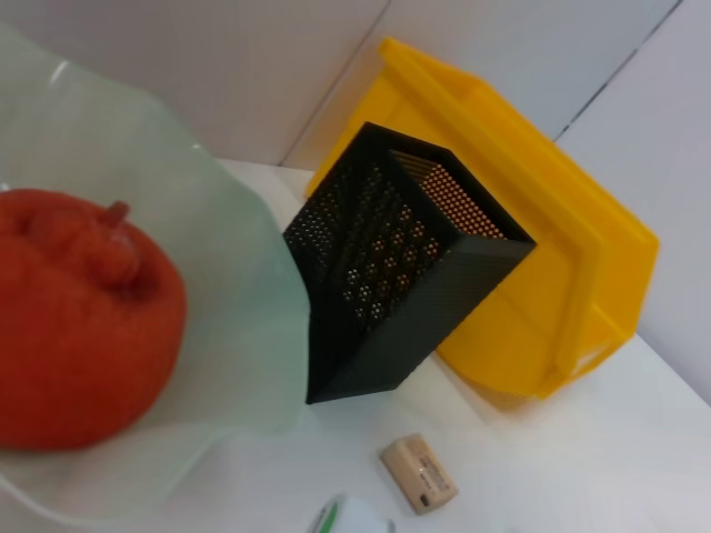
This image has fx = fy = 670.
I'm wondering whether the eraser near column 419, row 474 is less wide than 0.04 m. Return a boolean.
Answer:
True
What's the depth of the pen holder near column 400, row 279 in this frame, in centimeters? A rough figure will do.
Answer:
About 28 cm from the camera.
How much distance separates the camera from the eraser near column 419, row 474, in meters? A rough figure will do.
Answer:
Roughly 0.30 m.
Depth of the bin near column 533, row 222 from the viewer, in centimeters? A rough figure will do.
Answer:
37 cm or so.
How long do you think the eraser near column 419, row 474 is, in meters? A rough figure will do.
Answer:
0.03 m or so.
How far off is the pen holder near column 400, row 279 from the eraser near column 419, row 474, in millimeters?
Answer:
That's roughly 89 mm.
